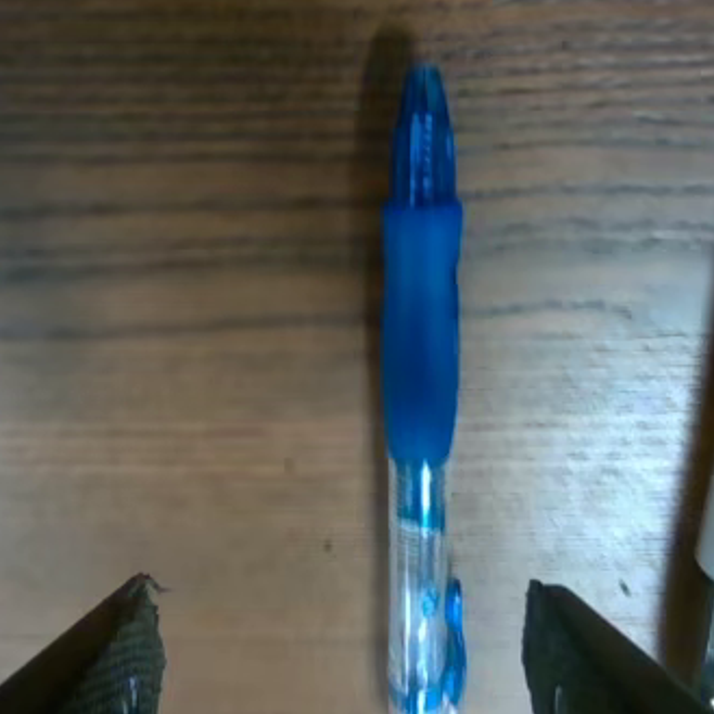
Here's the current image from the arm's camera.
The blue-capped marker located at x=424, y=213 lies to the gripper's right.
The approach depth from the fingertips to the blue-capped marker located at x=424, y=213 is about 2.4 cm.
